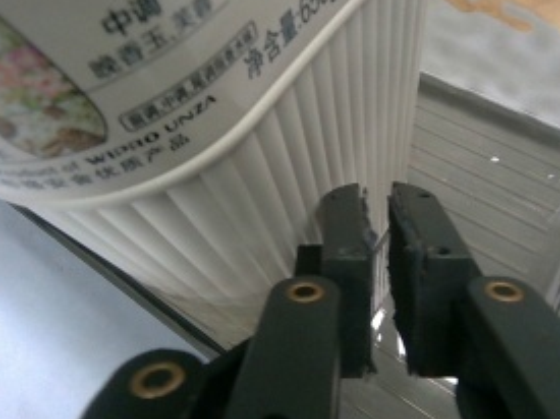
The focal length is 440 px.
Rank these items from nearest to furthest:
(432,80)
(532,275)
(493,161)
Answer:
1. (532,275)
2. (493,161)
3. (432,80)

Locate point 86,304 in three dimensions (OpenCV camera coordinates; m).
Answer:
(-0.074, 0.037, 0.185)

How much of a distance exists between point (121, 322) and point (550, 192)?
0.576 ft

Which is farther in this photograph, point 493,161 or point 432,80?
point 432,80

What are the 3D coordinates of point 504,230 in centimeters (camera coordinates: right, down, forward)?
(8.7, 0.8, 16.3)

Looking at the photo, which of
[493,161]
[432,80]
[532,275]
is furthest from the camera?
[432,80]

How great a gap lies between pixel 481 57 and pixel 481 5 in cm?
2.5

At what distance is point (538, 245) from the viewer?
15.7cm

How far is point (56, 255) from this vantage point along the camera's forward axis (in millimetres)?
198

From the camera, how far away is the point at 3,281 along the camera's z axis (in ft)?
0.646

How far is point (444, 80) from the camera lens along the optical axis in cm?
19.8

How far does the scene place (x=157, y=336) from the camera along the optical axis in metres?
0.173

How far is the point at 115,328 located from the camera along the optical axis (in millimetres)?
178

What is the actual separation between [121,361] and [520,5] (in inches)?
7.66

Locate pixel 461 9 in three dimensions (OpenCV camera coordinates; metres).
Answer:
(0.071, -0.079, 0.164)

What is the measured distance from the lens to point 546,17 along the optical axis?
0.474 feet

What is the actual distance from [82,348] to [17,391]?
25 millimetres

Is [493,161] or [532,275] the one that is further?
[493,161]

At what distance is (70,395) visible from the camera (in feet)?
0.556

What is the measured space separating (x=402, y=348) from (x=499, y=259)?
5.0cm

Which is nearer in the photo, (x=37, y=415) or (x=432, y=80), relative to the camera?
(x=37, y=415)

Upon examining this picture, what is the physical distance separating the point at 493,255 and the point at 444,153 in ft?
0.159

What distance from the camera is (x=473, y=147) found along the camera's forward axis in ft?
0.593
